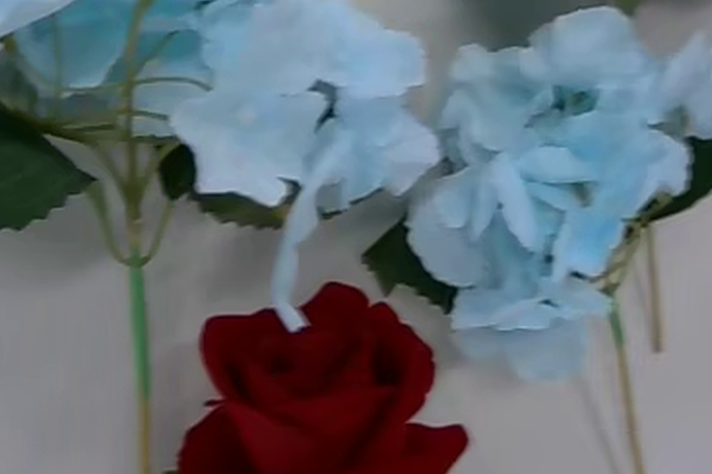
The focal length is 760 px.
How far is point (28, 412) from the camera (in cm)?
25.5
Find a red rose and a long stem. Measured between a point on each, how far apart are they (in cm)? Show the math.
Red rose: pixel (315, 430), depth ≈ 23.4 cm
Long stem: pixel (625, 379), depth ≈ 37.4 cm
Difference across the image ≈ 15.3 cm
Depth difference = 37.4 − 23.4 = 14.0 cm
Straight-line distance = √(difference across the image² + depth difference²) = √(15.3² + 14.0²) = 20.7 cm
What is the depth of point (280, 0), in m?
0.221
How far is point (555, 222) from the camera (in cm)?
25.9
